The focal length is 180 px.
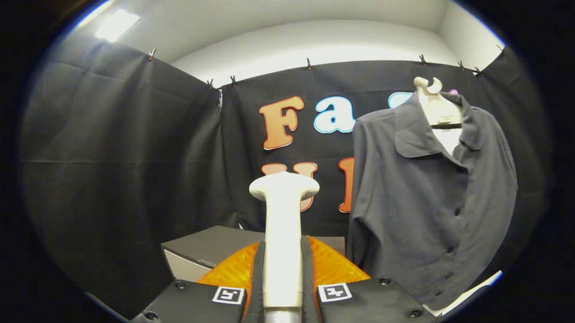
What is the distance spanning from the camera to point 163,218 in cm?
68.2

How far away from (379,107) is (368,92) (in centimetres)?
12.7

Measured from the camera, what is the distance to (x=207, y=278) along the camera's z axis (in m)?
0.073

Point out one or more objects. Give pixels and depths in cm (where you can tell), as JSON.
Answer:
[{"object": "pale hanger", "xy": [436, 105]}, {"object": "dark grey shirt", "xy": [431, 202], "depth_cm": 26.4}, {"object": "garment steamer", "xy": [283, 235], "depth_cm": 12.9}, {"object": "grey box", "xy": [200, 252], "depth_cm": 43.5}]

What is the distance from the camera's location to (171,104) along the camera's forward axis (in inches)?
31.85

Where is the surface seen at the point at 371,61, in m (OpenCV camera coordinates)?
(0.575, -0.783, 0.959)

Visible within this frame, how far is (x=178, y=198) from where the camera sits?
0.794 meters

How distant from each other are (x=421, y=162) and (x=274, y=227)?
318 mm

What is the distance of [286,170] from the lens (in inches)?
42.48

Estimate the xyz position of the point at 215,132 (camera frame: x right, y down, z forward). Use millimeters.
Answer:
(-493, -229, 1164)

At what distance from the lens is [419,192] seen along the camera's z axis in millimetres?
279

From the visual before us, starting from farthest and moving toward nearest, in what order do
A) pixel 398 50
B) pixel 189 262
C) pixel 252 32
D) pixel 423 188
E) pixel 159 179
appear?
1. pixel 252 32
2. pixel 398 50
3. pixel 159 179
4. pixel 189 262
5. pixel 423 188

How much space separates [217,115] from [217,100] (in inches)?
6.31

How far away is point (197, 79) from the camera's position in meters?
1.018

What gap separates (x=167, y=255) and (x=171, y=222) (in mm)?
351

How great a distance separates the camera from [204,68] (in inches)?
62.11

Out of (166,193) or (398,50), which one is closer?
(166,193)
